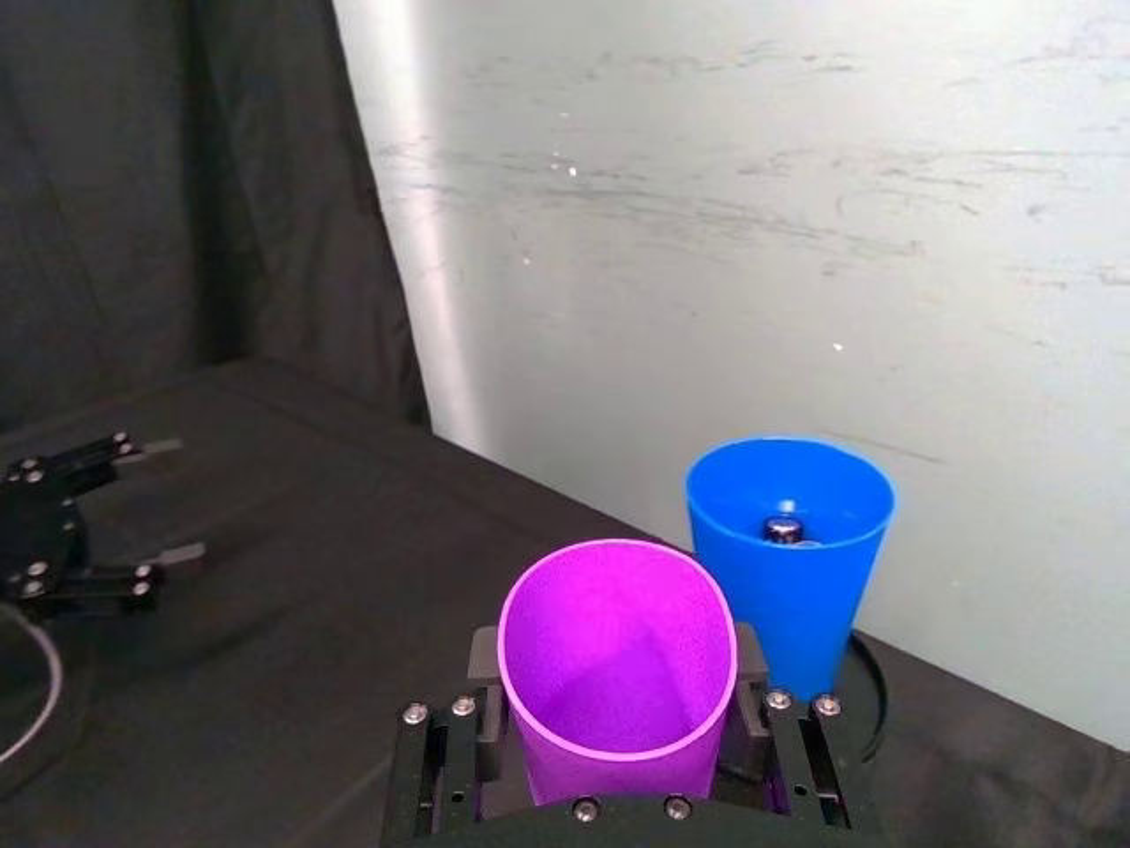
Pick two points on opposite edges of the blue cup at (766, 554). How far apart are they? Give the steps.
Actual size ≈ 5.3 cm
Opposite edges: (693, 530), (864, 588)
Size in the image = √((864 − 693)² + (588 − 530)²) = 181 px
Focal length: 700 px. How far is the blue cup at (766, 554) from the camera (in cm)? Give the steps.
Depth = focal length × actual size ÷ size in the image = 700 × 5.3 ÷ 181 = 20.5 cm
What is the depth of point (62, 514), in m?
0.337
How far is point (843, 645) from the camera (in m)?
0.225
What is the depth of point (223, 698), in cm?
38.0
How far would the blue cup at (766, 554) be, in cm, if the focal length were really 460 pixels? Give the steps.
Depth = focal length × actual size ÷ size in the image = 460 × 5.3 ÷ 181 = 13.5 cm
